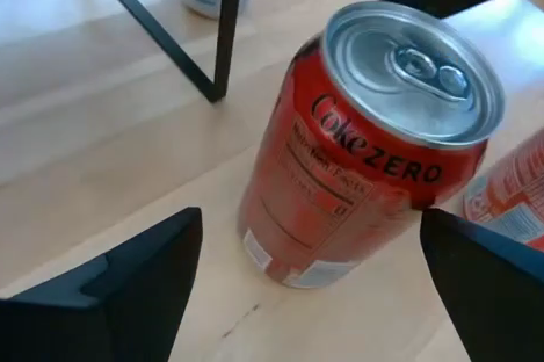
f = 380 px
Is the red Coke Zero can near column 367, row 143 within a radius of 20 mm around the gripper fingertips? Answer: No.
